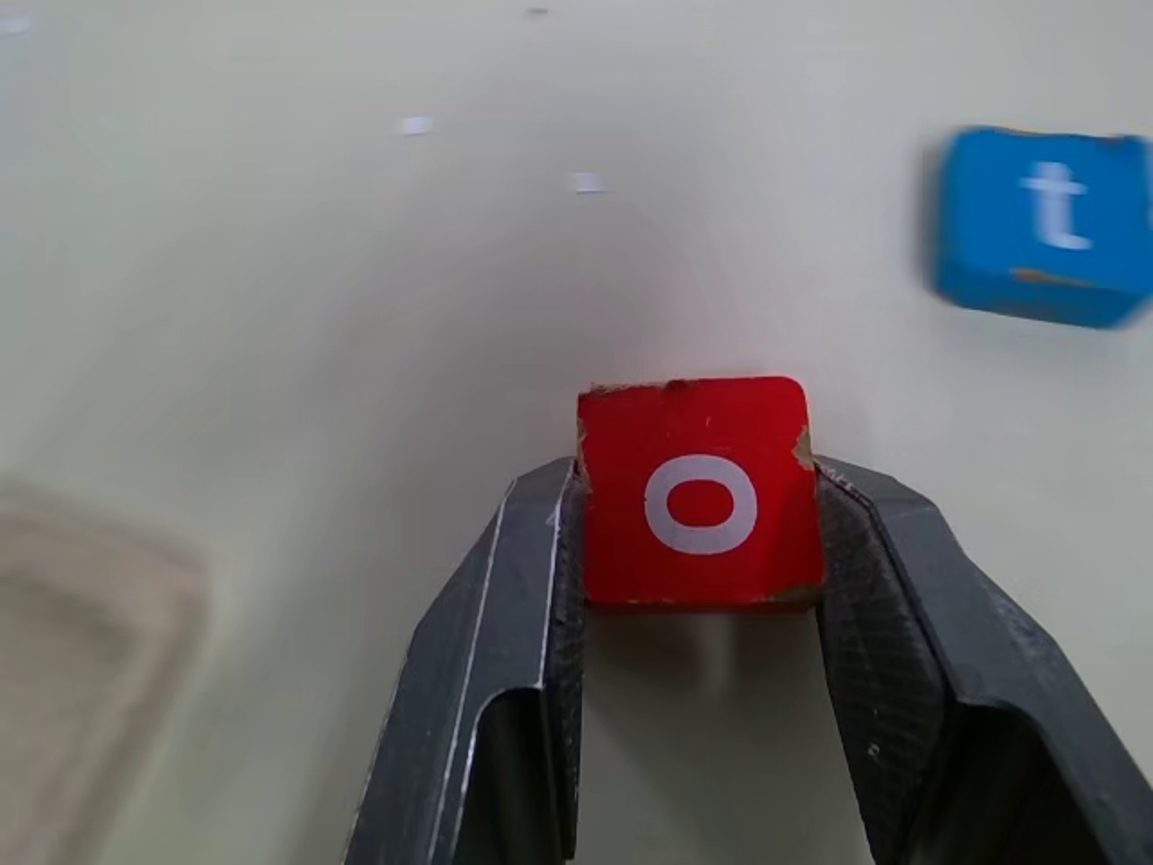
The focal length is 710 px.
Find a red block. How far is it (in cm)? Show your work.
Location: (698, 467)
Opposite edges: (696, 382), (705, 607)
Size in pixels = sqrt((705 - 696)^2 + (607 - 382)^2) = 225 px
Real size: about 3.0 cm
Distance = focal length * real size / size in pixels = 710 * 3.0 / 225 = 9.5 cm
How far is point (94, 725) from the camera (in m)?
0.090
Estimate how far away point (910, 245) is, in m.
0.117
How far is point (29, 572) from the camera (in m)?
0.098
